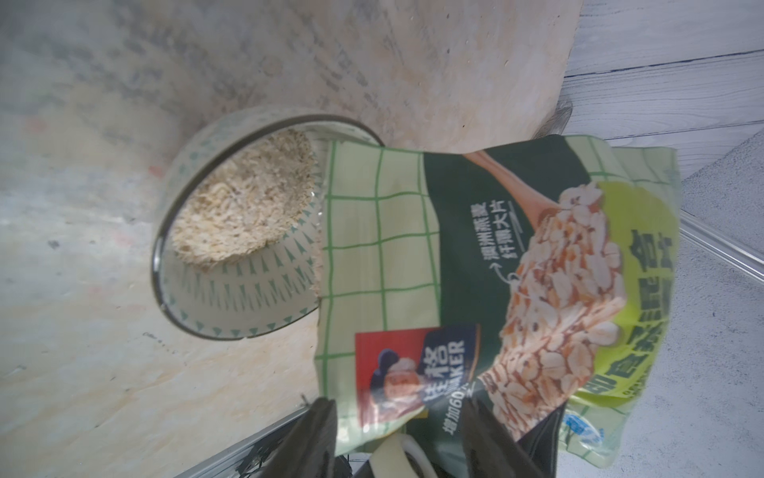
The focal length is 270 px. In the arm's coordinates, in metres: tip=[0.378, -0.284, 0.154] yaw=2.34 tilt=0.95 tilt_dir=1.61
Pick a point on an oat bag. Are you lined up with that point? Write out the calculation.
Oat bag: pixel (499, 257)
Spot straight below the gripper: (248, 239)
Error right in the image ≈ 0.066 m
Error up in the image ≈ 0.014 m, after correcting for the viewing angle (in raw pixels, the point is below the landing spot)
Image right, in the arm's axes = (cos(yaw), sin(yaw)) = (cos(2.34), sin(2.34)) = (-0.696, 0.718)
Image up, in the arm's axes = (-sin(yaw), cos(yaw)) = (-0.718, -0.696)
Move = error right × image right + error up × image up = 0.066 × (-0.696, 0.718) + 0.014 × (-0.718, -0.696) = (-0.056, 0.038) m
Target = tip + move = (0.378, -0.284) + (-0.056, 0.038) = (0.322, -0.246) m
Distance to move = √((-0.056)² + 0.038²) = 0.068 m
Lined up (within 0.02 m)? 0.068 ≥ 0.02, so no
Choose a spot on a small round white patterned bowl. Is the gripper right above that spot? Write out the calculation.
Small round white patterned bowl: pixel (234, 301)
Spot straight below the gripper: (248, 239)
Error right in the image ≈ -0.024 m
Error up in the image ≈ -0.032 m
Image right, in the arm's axes = (cos(yaw), sin(yaw)) = (cos(2.34), sin(2.34)) = (-0.696, 0.718)
Image up, in the arm's axes = (-sin(yaw), cos(yaw)) = (-0.718, -0.696)
Move = error right × image right + error up × image up = -0.024 × (-0.696, 0.718) + (-0.032) × (-0.718, -0.696) = (0.040, 0.005) m
Target = tip + move = (0.378, -0.284) + (0.040, 0.005) = (0.418, -0.279) m
Distance to move = √(0.040² + 0.005²) = 0.040 m
Lined up (within 0.02 m)? 0.040 ≥ 0.02, so no
